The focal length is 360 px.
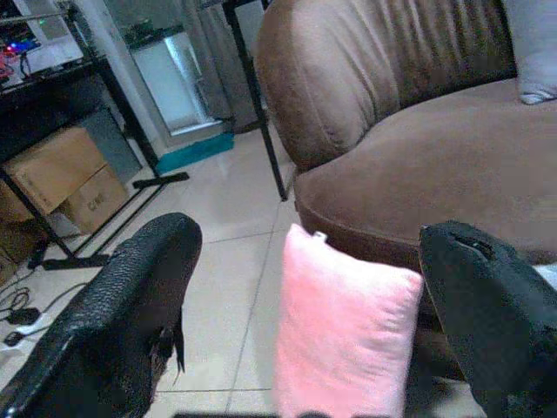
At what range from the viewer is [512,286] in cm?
6.5

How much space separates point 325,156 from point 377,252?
0.243 metres

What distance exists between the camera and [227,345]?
89.6 centimetres

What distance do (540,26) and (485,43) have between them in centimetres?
19.0

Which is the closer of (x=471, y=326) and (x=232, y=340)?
(x=471, y=326)

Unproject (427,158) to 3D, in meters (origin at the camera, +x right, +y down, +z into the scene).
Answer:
(0.228, -0.080, 0.553)

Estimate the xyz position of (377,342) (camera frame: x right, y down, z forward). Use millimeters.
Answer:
(133, 185, 493)

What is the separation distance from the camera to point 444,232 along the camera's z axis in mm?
86

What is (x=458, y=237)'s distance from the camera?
81mm

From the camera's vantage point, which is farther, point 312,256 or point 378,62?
point 378,62

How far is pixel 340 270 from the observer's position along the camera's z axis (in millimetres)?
528

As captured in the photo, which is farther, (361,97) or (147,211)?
(147,211)

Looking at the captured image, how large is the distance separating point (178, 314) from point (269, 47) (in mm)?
660

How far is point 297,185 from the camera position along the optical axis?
0.729 metres

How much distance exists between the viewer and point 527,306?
0.200 feet

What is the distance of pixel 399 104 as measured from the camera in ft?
2.731

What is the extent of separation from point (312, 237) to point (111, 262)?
0.564 meters

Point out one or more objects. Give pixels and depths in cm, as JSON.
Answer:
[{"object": "pink pillow", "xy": [345, 343], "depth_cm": 51.4}]
